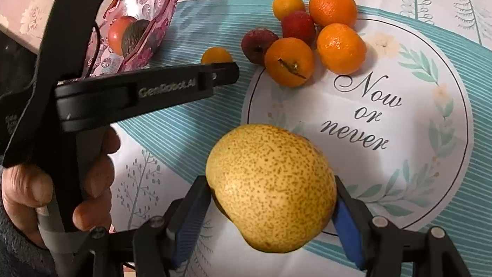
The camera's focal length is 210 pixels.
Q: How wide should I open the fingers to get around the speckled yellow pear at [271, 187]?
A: 5.0 cm or so.
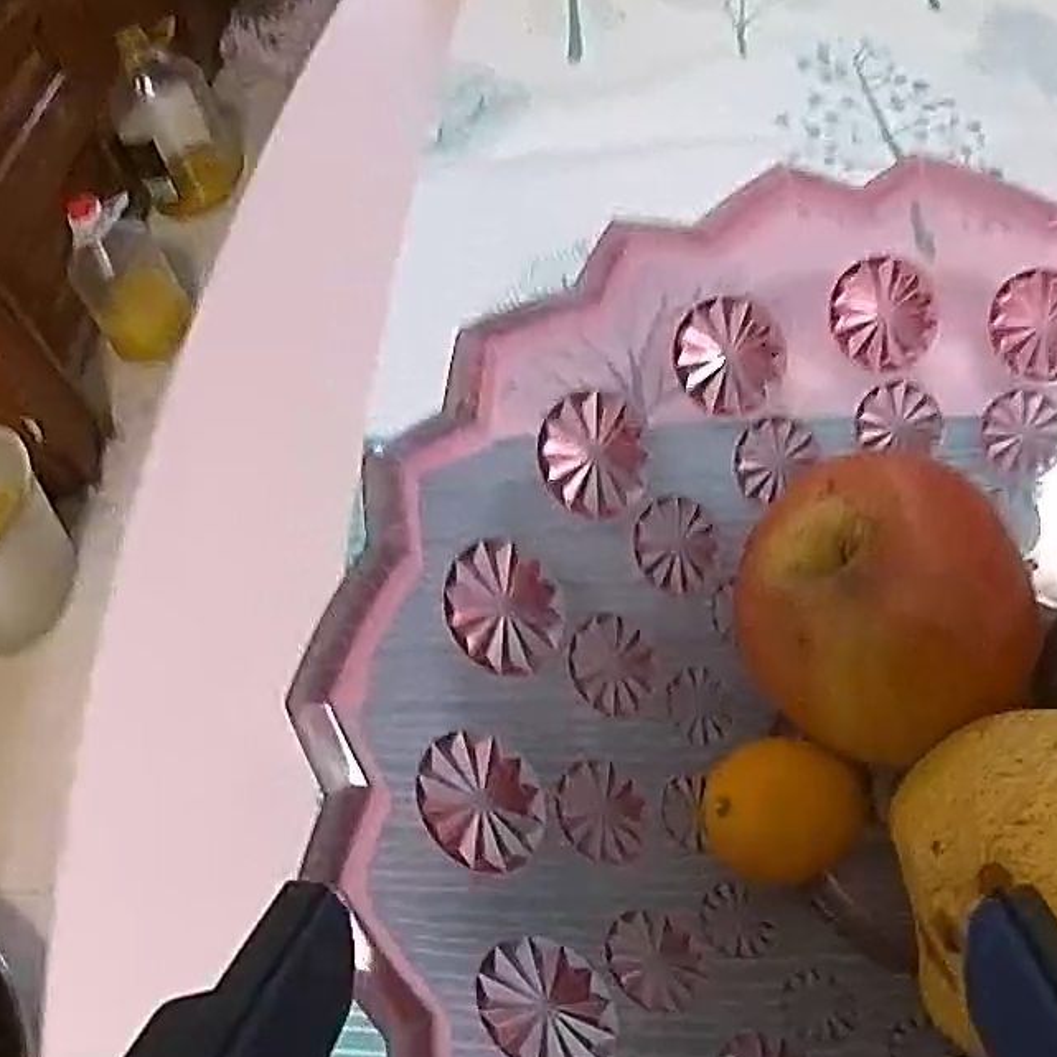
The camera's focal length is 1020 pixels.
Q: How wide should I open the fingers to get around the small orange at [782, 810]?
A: 3.3 cm or so.
